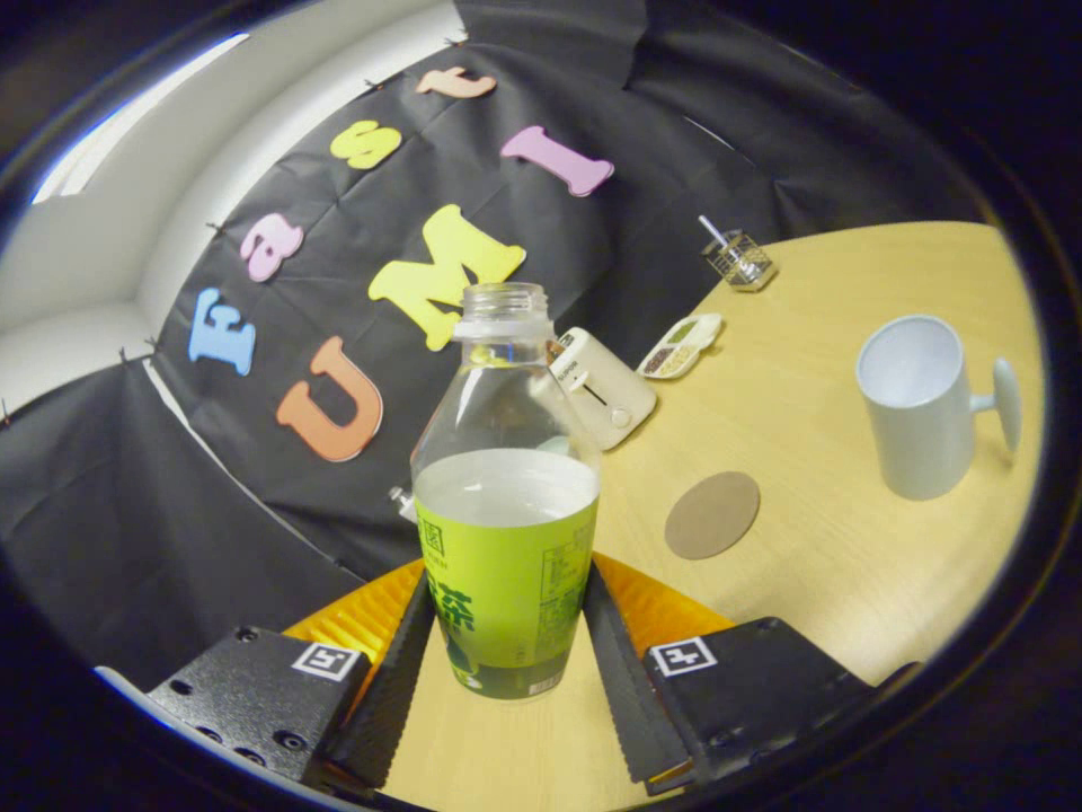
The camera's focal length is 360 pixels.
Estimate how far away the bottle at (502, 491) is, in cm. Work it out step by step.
Actual span ~ 5.5 cm
Endpoints: (414, 491), (599, 491)
Apparent span = 599 - 414 = 185 px
Distance from the camera = focal length * actual span / apparent span = 360 * 5.5 / 185 = 10.7 cm
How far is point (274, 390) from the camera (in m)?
0.851
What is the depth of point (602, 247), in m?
0.731
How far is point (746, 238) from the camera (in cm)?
47.5
